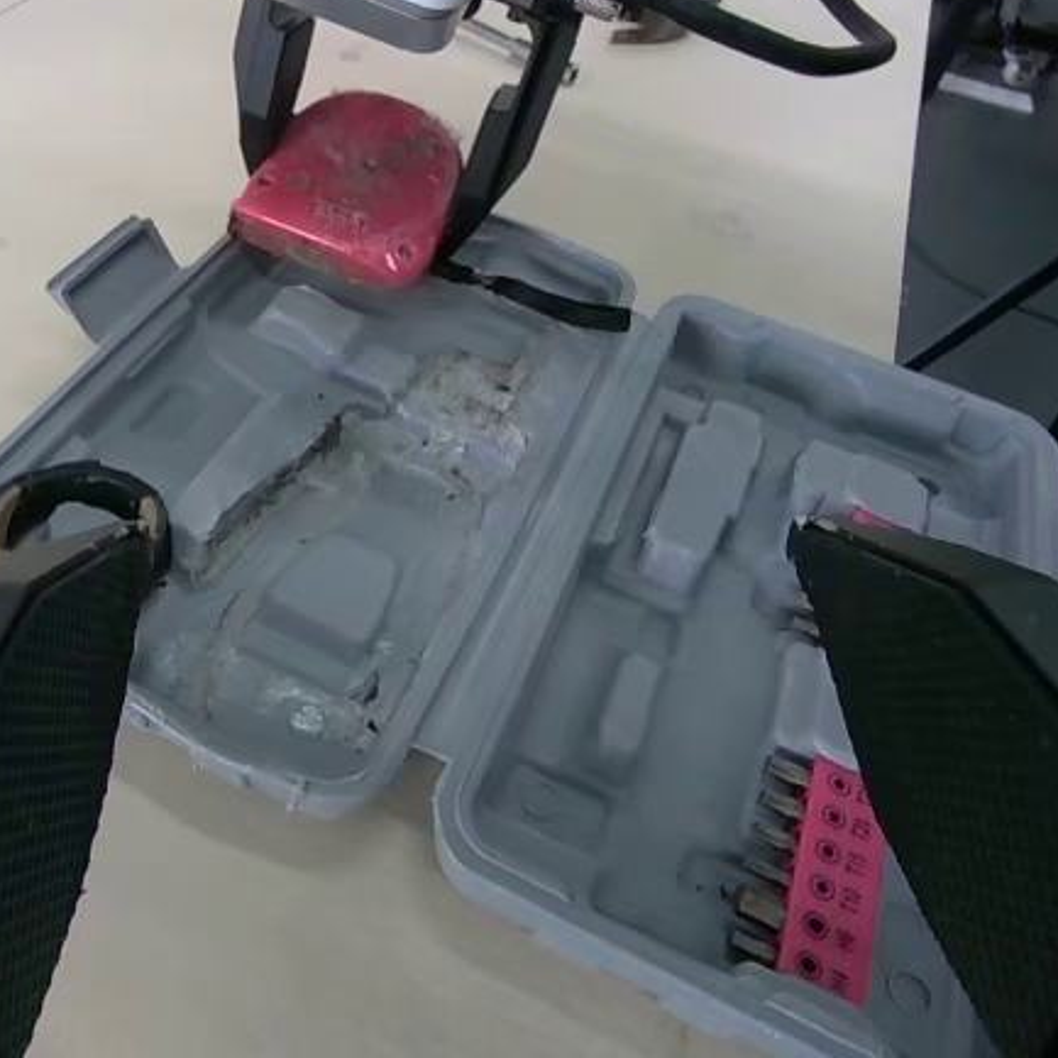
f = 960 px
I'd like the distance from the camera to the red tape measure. 10.9 inches
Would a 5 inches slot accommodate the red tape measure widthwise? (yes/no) yes
